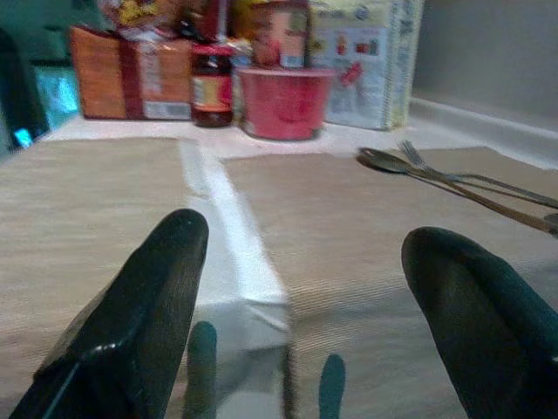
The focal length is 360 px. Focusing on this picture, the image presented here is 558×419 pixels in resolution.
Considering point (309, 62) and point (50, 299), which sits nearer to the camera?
point (50, 299)

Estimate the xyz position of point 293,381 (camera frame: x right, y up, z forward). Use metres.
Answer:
(0.006, -0.094, 0.196)

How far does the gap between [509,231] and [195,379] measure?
0.221 meters

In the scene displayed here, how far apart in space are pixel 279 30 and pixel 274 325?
0.378m

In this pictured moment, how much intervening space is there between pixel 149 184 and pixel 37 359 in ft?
0.551

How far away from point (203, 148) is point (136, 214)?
175mm

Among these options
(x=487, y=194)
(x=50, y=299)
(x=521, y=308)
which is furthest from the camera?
(x=487, y=194)

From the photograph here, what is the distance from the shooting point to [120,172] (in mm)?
315

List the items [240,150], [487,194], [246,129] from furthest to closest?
[246,129] > [240,150] > [487,194]

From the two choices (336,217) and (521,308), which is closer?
(521,308)

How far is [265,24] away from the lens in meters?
0.439

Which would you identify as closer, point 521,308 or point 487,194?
point 521,308

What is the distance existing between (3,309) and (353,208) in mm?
213

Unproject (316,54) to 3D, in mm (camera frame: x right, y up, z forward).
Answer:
(51, 232, 525)

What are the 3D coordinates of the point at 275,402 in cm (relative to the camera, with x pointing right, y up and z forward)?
(-0.4, -11.1, 20.4)

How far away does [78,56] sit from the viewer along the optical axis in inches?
18.72

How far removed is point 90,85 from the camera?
494mm

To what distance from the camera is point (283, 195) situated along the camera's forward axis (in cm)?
28.4

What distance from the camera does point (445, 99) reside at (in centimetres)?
54.6

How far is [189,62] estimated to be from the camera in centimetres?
48.9

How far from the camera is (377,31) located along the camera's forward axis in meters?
0.458

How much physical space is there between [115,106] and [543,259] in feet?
1.735

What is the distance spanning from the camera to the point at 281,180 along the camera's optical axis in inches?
12.42
